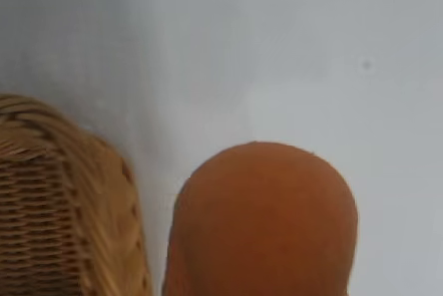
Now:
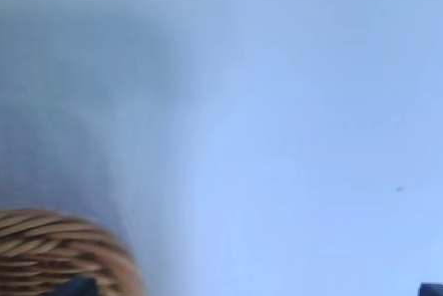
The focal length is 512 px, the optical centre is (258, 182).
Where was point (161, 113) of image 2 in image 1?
[127, 23]
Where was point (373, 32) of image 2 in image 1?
out of view
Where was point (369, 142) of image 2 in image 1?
[329, 23]
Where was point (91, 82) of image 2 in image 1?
[63, 3]
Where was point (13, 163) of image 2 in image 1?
[11, 85]
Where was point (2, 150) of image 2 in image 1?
[1, 75]
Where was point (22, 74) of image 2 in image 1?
[7, 5]
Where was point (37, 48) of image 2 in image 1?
out of view
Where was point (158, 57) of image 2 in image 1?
out of view
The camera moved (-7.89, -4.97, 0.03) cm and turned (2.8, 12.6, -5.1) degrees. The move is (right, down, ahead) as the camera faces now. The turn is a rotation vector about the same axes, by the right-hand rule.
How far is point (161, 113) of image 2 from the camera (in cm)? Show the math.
Match in image 1: (127, 23)
Lens distortion: small
Without the rotation = (127, 23) rotated by (-2.8, -12.6, 5.1) degrees = (16, 21)
Shift in x = 16 - 161 = -145 px
Pixels from centre = 16 - 258 = -242 px
Depth = (focal length · move right - pixels from centre · move ahead) / shift = (512 · (-7.89) - (-242) · 0.03) / (-145) = (-4039.68 - (-7.26)) / (-145) = -4032.42 / (-145) = 27.8 cm
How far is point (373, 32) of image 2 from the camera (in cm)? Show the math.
Match in image 1: out of view, so can't triangulate
Depth ≈ 28.1 cm
